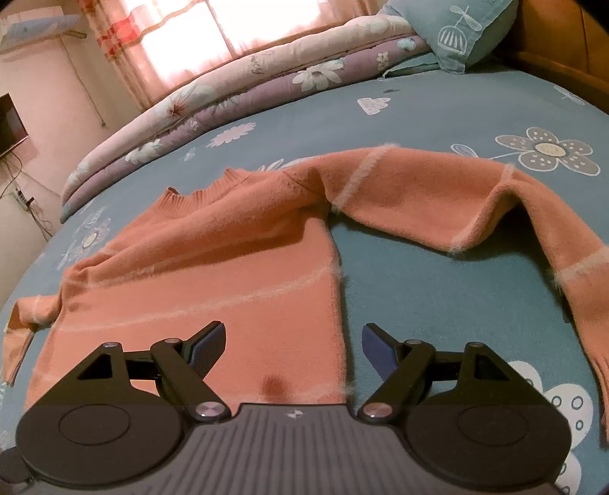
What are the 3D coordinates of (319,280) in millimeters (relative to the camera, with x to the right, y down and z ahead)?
(20, 14, 219)

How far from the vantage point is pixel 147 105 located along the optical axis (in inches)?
82.86

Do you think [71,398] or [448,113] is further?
[448,113]

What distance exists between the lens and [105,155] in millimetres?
986

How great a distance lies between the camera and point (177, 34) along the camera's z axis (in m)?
1.66

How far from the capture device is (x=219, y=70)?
30.84 inches

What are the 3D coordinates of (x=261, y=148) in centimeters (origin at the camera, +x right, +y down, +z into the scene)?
(-6.3, -22.2, 53.2)

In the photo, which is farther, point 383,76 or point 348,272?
point 383,76

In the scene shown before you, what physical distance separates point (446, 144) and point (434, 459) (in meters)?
0.38

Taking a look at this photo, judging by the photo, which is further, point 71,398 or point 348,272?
point 348,272

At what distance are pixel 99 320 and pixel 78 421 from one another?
349 mm

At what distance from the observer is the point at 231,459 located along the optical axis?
40mm

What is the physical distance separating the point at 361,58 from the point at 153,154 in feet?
2.66

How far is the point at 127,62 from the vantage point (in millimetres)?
1775

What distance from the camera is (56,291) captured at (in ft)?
1.57

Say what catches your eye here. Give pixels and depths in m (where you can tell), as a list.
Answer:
- dark screen (9,122)
- curtained window (190,34)
- folded floral quilt (229,102): 0.829 m
- wooden headboard (563,41)
- blue pillow (456,34)
- orange knit sweater (213,262): 0.299 m

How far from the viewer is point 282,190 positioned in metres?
0.26

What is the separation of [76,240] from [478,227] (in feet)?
3.08
